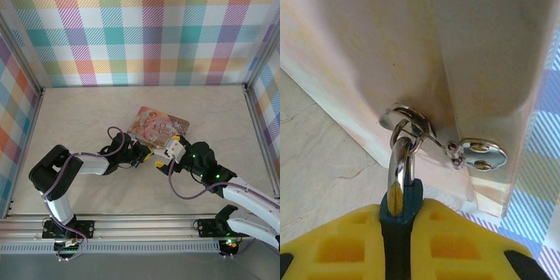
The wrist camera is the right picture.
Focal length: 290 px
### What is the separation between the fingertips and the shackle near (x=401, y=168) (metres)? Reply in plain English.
The gap is 0.024 metres.

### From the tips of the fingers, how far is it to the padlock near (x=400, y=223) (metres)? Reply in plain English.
0.019 metres, roughly.

